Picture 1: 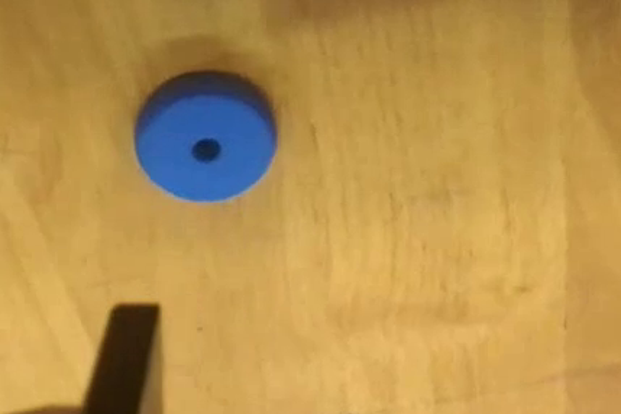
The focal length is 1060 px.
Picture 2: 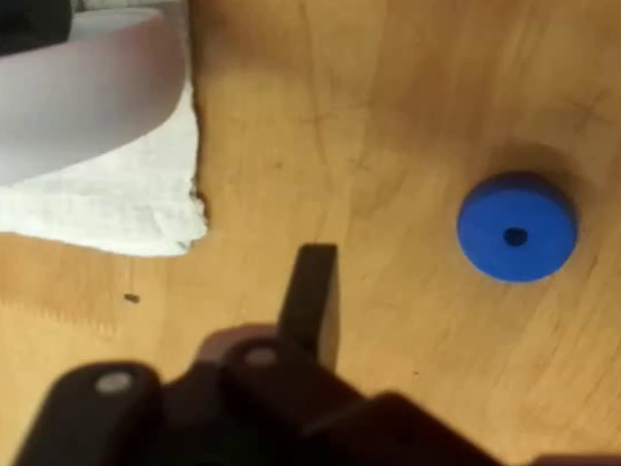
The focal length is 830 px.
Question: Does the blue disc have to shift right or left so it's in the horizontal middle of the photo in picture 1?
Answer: Right

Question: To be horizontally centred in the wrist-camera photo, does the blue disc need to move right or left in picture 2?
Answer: Left

